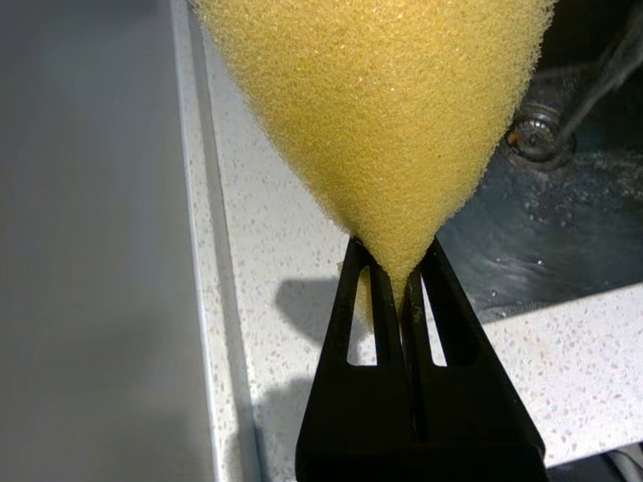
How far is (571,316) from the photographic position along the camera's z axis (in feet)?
1.022

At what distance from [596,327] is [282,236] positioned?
242 millimetres

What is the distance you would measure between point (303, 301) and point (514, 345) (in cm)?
15.5

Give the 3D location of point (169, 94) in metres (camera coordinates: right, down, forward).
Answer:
(-0.114, -0.112, 0.354)

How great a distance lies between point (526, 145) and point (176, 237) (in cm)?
53.4

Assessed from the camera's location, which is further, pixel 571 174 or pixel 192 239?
pixel 571 174

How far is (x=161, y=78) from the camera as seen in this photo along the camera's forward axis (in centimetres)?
34.7

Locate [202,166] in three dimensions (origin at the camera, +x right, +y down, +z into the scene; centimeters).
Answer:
(-8.8, -5.6, 34.6)

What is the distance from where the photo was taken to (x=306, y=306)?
1.105 feet

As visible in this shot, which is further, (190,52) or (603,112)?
(603,112)

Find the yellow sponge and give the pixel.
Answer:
(374, 91)

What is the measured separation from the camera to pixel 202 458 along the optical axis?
0.257 meters

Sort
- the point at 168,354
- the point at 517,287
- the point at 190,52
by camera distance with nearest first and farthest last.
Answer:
the point at 168,354 < the point at 190,52 < the point at 517,287

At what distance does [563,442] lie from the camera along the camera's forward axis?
0.920 feet

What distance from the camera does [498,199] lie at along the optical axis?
602 mm

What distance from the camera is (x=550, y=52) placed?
0.679 meters

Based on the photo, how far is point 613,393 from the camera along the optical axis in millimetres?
288

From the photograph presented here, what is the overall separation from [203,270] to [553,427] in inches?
9.97
